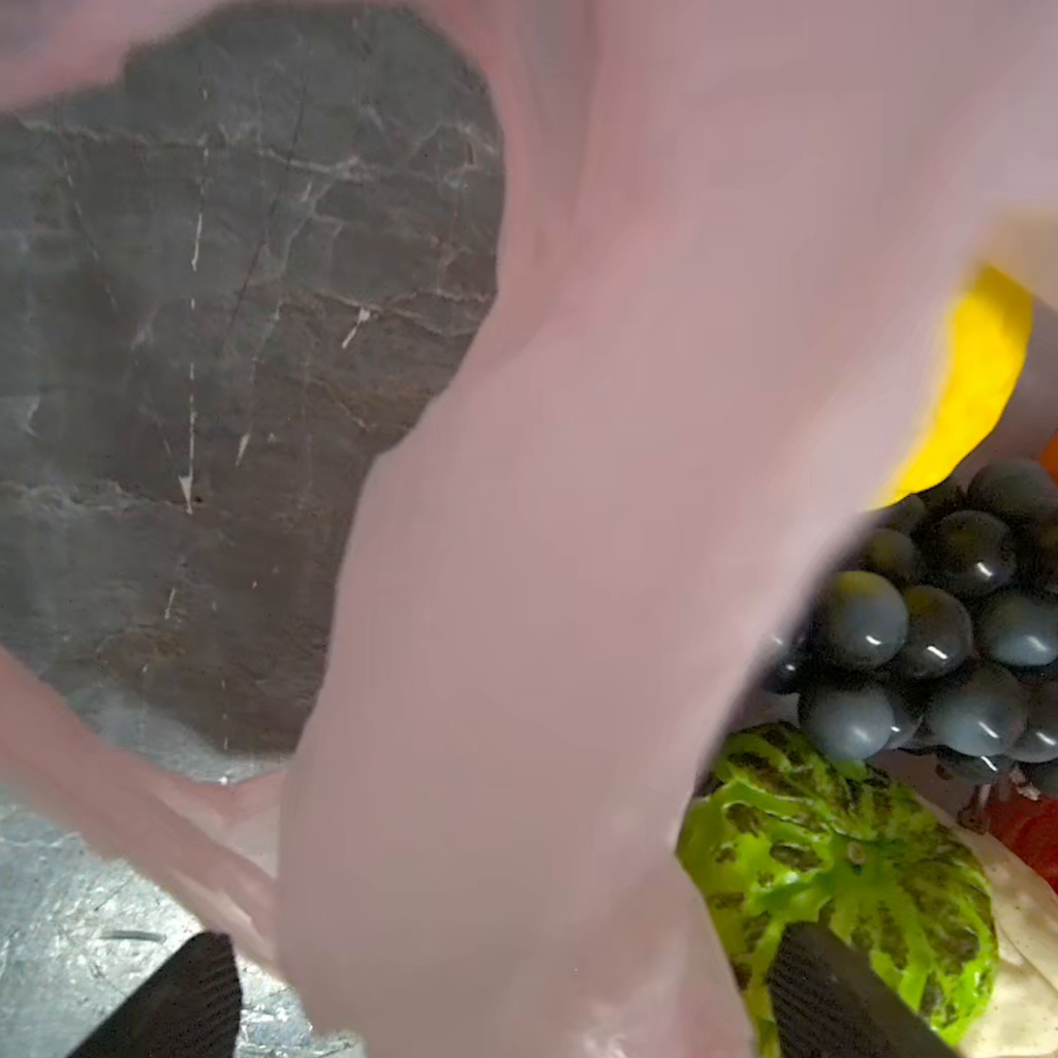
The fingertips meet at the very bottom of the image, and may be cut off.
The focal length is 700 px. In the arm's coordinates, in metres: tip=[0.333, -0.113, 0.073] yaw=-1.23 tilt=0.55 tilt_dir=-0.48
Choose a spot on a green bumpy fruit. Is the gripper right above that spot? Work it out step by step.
Green bumpy fruit: at (811, 842)
Going straight down, the gripper lands at: (385, 802)
Error right in the picture ~ 0.073 m
Error up in the picture ~ -0.001 m
Picture right, in the arm's axes = (cos(yaw), sin(yaw)) = (cos(-1.23), sin(-1.23)) = (0.334, -0.942)
Picture up, in the arm's axes = (-sin(yaw), cos(yaw)) = (0.942, 0.334)
Move = error right * picture right + error up * picture up = 0.073 * (0.334, -0.942) + (-0.001) * (0.942, 0.334) = (0.023, -0.069) m
Goal = tip + move = (0.333, -0.113) + (0.023, -0.069) = (0.356, -0.182) m
Length of the move = sqrt(0.023**2 + (-0.069)**2) = 0.073 m
Lined up (within 0.02 m)? 0.073 >= 0.02, so no
